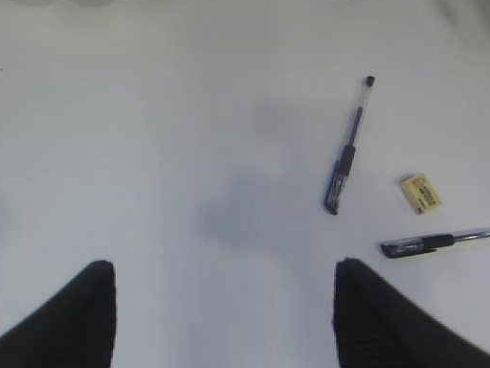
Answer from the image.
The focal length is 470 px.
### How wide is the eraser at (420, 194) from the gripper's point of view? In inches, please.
About 1.0 inches.

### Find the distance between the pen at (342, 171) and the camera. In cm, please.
About 41.6 centimetres.

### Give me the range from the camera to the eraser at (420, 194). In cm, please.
About 42.0 centimetres.

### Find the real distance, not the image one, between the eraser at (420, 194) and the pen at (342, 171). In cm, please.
About 7.3 centimetres.

